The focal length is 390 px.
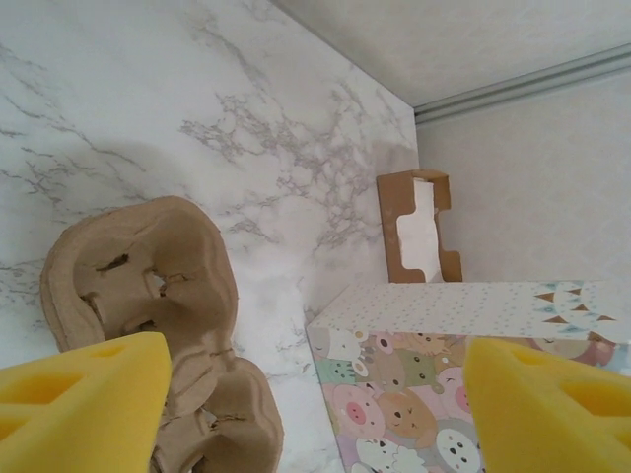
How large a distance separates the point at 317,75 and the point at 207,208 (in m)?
0.26

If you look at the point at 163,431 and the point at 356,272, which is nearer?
the point at 163,431

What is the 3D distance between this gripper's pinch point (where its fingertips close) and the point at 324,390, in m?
0.35

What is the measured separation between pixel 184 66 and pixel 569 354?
360 millimetres

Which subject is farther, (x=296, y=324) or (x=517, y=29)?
(x=517, y=29)

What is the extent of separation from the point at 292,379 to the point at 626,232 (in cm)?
61.6

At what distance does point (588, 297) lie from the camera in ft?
1.04

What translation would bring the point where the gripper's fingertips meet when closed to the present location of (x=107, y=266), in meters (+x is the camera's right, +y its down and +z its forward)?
(-0.124, -0.011, 0.134)

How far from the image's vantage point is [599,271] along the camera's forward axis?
65.6cm

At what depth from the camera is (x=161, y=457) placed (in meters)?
0.25

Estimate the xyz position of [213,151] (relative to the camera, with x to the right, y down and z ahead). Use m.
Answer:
(-0.085, -0.071, 0.327)

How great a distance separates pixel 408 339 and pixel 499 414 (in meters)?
0.27

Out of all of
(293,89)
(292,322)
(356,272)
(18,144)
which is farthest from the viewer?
(356,272)

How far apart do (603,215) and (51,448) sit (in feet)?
2.64

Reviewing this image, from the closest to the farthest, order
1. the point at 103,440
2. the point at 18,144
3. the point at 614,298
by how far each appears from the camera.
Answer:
the point at 103,440, the point at 18,144, the point at 614,298

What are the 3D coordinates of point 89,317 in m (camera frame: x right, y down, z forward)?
(-0.109, 0.040, 0.185)

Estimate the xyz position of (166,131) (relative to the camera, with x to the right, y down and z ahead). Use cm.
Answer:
(-11.2, -7.8, 29.0)

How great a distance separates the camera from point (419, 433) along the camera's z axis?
36.8 centimetres

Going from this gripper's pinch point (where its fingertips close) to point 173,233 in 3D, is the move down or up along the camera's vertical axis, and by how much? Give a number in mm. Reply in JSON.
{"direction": "up", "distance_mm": 31}

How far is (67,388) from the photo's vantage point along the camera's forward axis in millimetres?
70

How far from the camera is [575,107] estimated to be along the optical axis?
67.7 cm

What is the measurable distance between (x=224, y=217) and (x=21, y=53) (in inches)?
6.65

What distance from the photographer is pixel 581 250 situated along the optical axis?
671 millimetres

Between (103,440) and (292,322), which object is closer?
(103,440)

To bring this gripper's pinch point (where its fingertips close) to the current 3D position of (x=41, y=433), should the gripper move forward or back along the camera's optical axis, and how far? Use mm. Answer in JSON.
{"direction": "back", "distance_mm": 41}

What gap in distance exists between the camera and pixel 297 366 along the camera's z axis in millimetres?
391

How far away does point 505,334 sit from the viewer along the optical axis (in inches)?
11.48
